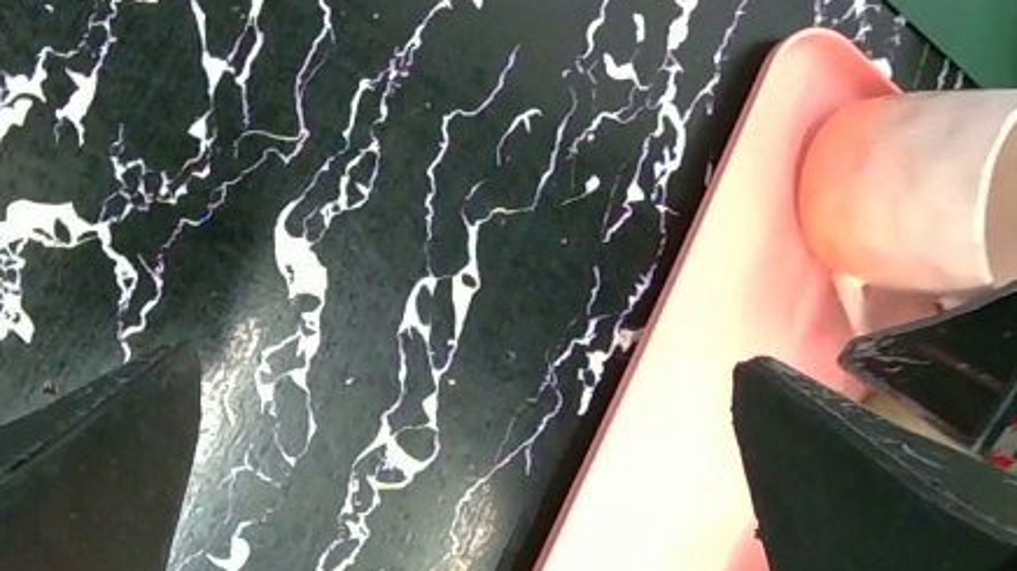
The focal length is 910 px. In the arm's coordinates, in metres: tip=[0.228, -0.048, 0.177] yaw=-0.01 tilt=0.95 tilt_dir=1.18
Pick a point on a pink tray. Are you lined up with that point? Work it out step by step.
Pink tray: pixel (649, 569)
Spot straight below the gripper: (243, 310)
Offset right in the picture ≈ 0.168 m
Offset up in the picture ≈ -0.111 m
Picture right, in the arm's axes = (cos(yaw), sin(yaw)) = (cos(-0.01), sin(-0.01)) = (1.000, -0.010)
Picture up, in the arm's axes = (-sin(yaw), cos(yaw)) = (0.010, 1.000)
Move = offset right · picture right + offset up · picture up = 0.168 · (1.000, -0.010) + (-0.111) · (0.010, 1.000) = (0.167, -0.113) m
Goal = tip + move = (0.228, -0.048) + (0.167, -0.113) = (0.395, -0.161) m
Distance to move = √(0.167² + (-0.113)²) = 0.202 m
Lined up (within 0.02 m)? 0.202 ≥ 0.02, so no
